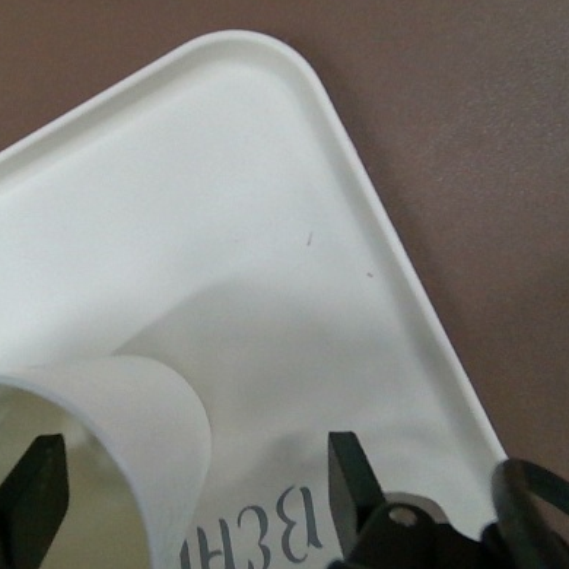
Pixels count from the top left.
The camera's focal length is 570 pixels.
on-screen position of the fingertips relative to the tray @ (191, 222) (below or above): Below.
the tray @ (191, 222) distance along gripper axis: 4.1cm.
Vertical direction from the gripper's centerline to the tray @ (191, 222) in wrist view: Up.
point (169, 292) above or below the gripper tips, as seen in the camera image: Above.
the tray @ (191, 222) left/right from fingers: Left: 0.3cm.
